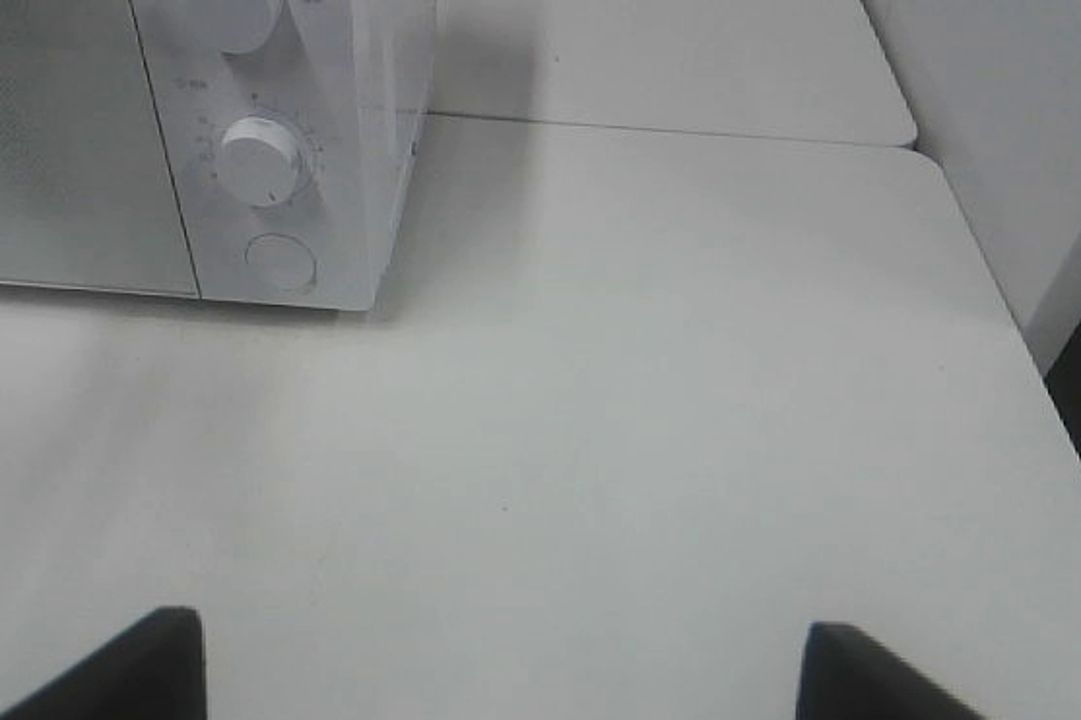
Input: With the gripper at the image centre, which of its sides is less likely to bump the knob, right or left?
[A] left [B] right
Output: B
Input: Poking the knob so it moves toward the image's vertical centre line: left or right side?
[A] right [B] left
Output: B
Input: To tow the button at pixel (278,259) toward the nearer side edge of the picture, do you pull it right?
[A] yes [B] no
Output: B
